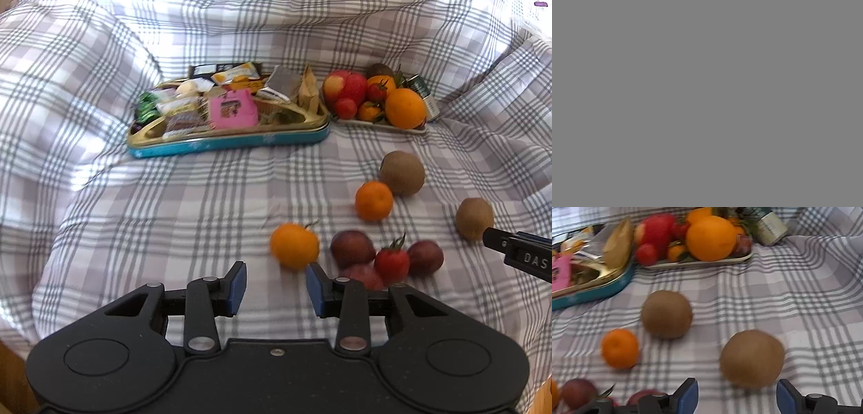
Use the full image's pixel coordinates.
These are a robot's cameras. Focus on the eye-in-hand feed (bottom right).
will need to grip the brown kiwi at (752, 359), how wide is it
(in centimeters)
Answer: 5.5 centimeters
Checking: how far is the brown kiwi at (752, 359) from the green can at (766, 221)? (in centimeters)
Answer: 30.4 centimeters
